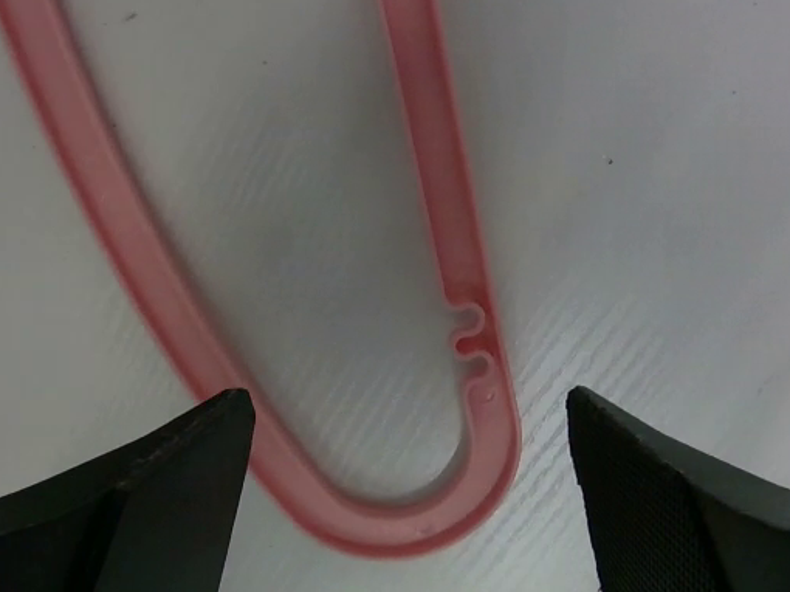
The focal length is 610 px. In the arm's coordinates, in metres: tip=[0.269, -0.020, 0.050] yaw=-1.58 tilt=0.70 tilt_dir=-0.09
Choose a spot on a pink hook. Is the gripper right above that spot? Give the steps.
Pink hook: pixel (377, 530)
Where the gripper would land: (398, 371)
Gap right in the image ~ -0.008 m
Gap up in the image ~ -0.053 m
Image right, in the arm's axes = (cos(yaw), sin(yaw)) = (cos(-1.58), sin(-1.58)) = (-0.009, -1.000)
Image up, in the arm's axes = (-sin(yaw), cos(yaw)) = (1.000, -0.009)
Move = gap right * image right + gap up * image up = -0.008 * (-0.009, -1.000) + (-0.053) * (1.000, -0.009) = (-0.053, 0.008) m
Target = tip + move = (0.269, -0.020) + (-0.053, 0.008) = (0.216, -0.012) m
Distance to move = sqrt((-0.053)**2 + 0.008**2) = 0.054 m
Lined up (within 0.02 m)? 0.054 >= 0.02, so no
